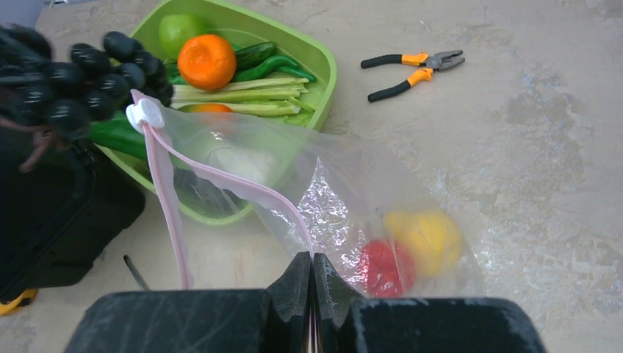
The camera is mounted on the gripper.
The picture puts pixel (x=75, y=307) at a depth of 47.8 cm.
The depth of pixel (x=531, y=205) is 37.7 cm.
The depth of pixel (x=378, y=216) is 36.6 cm.
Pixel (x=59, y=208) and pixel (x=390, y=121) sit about 43.3 cm from each other.
